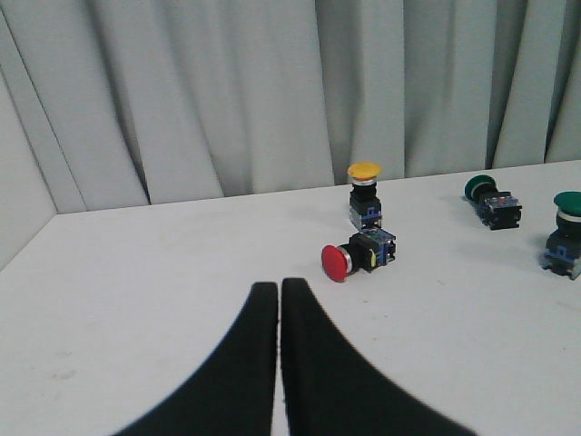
- The yellow button @ (366, 193) is how far from the camera?
A) 6.1 inches
B) 11.3 inches
C) 20.8 inches
- C
- depth from camera for pixel (279, 83)
A) 12.1 inches
B) 23.4 inches
- B
- Checking: how far is the red button @ (357, 257) from my camera right now?
A) 17.9 inches
B) 3.6 inches
C) 10.5 inches
D) 6.2 inches
- A
- Which one is more in the foreground, pixel (427, 275) or pixel (260, 320)?
A) pixel (260, 320)
B) pixel (427, 275)
- A
